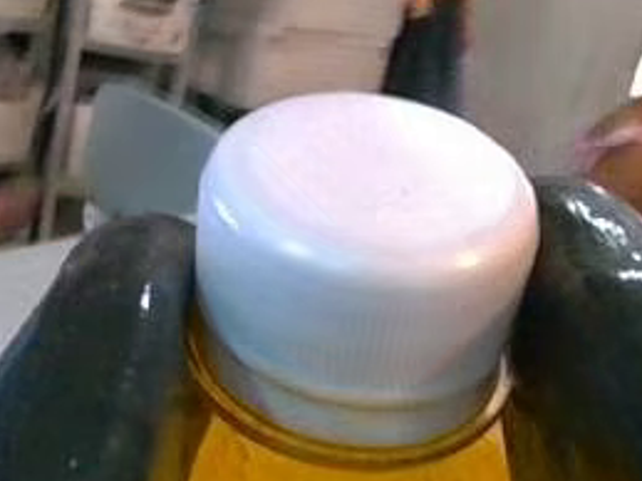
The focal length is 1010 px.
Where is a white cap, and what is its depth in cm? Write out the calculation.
Position in the image: (365, 221)
Opposite edges: (199, 220), (512, 317)
Apparent size = sqrt((512 - 199)**2 + (317 - 220)**2) = 328 px
True size ~ 2.6 cm
Depth = focal length * true size / apparent size = 1010 * 2.6 / 328 = 8.0 cm
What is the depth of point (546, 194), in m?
0.089
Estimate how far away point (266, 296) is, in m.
0.077
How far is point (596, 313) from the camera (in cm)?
7.2
